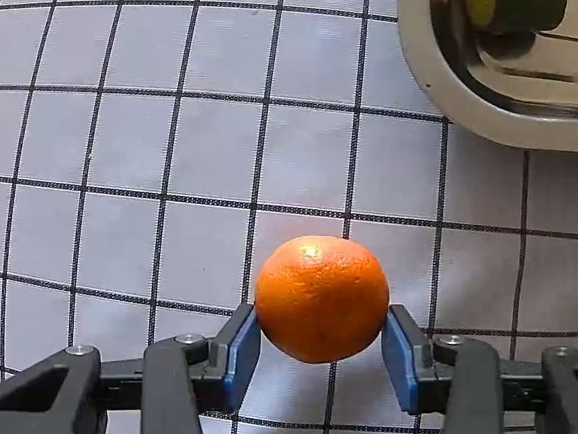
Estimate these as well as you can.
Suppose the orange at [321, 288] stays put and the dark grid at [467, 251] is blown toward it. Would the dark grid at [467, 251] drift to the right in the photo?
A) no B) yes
A
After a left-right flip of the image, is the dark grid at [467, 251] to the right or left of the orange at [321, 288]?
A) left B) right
A
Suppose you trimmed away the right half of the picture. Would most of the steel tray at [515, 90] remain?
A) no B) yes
A
